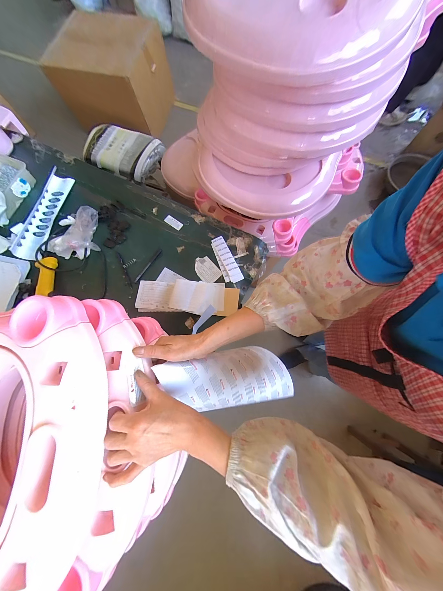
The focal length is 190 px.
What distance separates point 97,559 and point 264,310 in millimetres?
430

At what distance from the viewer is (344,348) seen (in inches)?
26.91

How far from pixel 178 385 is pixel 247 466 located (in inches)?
6.26

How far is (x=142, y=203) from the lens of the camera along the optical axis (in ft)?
2.256

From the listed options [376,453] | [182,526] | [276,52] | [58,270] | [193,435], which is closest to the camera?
[193,435]

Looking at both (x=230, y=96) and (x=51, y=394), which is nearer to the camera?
(x=51, y=394)

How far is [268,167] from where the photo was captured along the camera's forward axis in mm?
531

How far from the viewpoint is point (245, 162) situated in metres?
0.544

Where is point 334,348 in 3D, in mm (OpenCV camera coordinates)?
(431, 203, 745)

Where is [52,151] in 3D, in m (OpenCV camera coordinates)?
(-0.655, -0.558, 0.754)

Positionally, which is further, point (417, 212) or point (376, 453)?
point (376, 453)

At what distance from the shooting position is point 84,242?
62.6cm

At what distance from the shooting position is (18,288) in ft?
2.008

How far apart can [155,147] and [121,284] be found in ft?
2.624

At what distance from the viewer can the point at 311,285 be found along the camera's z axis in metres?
0.348

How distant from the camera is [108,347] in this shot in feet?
1.053

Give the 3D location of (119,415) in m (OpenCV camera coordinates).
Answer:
(-0.146, 0.171, 0.279)

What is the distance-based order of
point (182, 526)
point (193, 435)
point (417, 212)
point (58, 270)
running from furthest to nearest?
point (182, 526) → point (58, 270) → point (193, 435) → point (417, 212)

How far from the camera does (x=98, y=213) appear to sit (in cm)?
68.0

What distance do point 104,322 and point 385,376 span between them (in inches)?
23.43

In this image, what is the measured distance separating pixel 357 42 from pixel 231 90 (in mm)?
231

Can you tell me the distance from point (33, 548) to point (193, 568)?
4.791 ft

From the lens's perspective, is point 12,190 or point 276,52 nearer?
point 276,52
